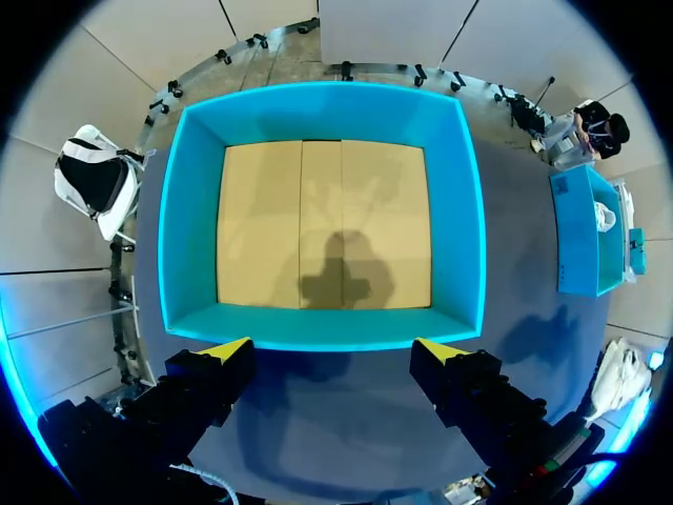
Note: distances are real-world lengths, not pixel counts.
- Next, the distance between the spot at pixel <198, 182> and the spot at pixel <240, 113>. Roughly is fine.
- Looks like 12 cm.
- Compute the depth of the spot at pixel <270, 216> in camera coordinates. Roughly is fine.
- Approximately 34 cm.
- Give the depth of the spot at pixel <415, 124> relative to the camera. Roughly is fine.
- The depth is 27 cm.
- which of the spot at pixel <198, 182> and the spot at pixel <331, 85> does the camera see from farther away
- The more distant is the spot at pixel <198, 182>.
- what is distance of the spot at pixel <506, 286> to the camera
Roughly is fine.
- Close to 35 cm.
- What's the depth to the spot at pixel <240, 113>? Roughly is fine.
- About 24 cm.
